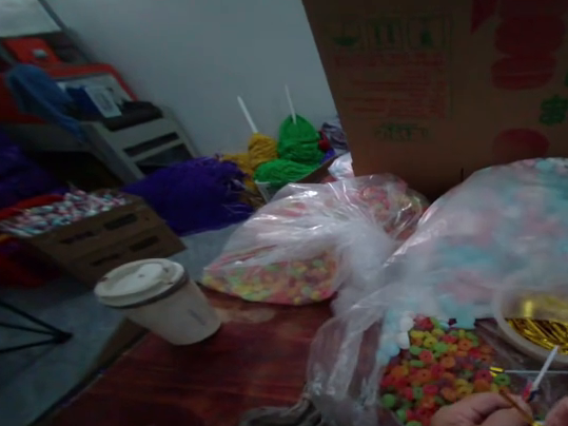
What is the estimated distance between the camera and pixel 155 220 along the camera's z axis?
1915 millimetres

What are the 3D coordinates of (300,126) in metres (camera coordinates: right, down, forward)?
(0.105, -0.609, 2.016)

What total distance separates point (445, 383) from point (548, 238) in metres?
0.304

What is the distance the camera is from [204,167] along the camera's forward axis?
2.297 m

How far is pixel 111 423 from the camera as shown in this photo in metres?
0.434

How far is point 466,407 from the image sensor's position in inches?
7.72

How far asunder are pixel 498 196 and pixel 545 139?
0.637 feet

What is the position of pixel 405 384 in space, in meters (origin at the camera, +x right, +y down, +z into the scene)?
(0.120, 0.249, 0.328)

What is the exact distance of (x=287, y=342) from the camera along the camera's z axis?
0.462 m

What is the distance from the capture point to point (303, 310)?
525mm

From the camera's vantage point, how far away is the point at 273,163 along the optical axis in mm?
2075

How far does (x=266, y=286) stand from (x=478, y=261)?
13.37 inches

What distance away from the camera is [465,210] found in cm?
45.7

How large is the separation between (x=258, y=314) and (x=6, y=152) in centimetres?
212.3

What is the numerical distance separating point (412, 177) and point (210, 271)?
1.451ft

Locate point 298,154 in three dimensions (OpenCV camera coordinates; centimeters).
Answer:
(9.0, -41.1, 198.3)

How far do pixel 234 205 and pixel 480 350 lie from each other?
202.6 cm

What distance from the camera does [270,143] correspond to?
2.195 metres
